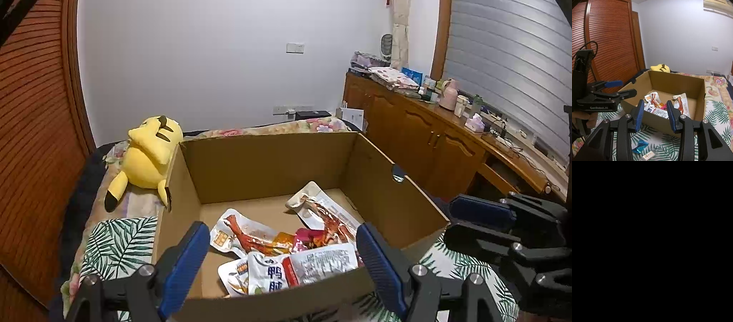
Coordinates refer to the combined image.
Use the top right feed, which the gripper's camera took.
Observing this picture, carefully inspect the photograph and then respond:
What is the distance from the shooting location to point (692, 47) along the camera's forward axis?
4.997 ft

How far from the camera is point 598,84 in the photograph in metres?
0.171

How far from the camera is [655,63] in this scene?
221.4 cm

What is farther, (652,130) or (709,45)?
(709,45)

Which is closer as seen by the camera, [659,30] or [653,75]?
[653,75]

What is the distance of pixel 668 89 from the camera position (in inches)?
16.21

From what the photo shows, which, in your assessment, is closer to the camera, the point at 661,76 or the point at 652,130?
the point at 652,130

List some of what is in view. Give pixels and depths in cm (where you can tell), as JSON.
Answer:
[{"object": "yellow plush toy", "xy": [660, 67], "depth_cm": 103.8}, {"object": "open cardboard box", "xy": [676, 80], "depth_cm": 36.0}, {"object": "small white packet", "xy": [648, 155]}, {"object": "blue foil snack", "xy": [640, 146], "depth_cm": 18.5}, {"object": "wooden slatted wardrobe", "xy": [601, 49], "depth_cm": 63.8}]

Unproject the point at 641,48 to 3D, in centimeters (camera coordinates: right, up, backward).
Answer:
(-31.7, 93.5, -205.0)

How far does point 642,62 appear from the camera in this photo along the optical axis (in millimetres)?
2159

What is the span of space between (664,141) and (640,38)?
2239 mm

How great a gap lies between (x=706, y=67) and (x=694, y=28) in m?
1.001

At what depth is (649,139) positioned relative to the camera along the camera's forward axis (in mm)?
210

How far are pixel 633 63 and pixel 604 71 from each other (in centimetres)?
51.0

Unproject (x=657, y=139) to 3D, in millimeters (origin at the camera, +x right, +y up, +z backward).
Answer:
(15, -206, -206)

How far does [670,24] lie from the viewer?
4.740 feet

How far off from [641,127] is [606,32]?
0.953 meters

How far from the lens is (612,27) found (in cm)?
66.0
